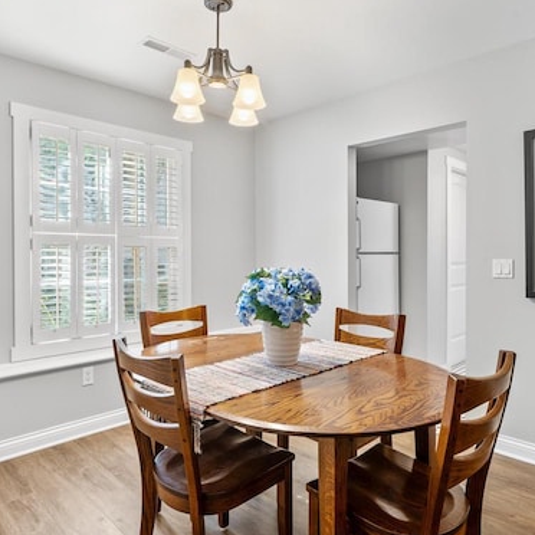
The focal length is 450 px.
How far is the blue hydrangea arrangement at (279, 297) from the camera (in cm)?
181.1
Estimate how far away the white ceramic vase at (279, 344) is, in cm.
186.1
